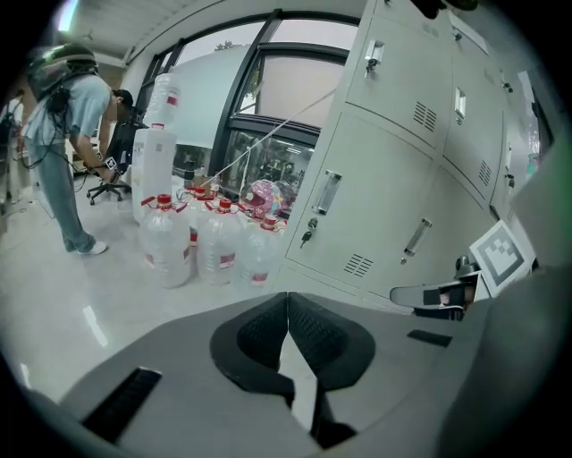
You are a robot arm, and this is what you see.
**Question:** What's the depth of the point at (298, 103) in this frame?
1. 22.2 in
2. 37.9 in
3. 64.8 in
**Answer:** 2. 37.9 in

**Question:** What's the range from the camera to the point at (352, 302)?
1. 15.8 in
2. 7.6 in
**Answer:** 1. 15.8 in

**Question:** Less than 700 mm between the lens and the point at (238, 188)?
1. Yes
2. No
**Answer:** 2. No

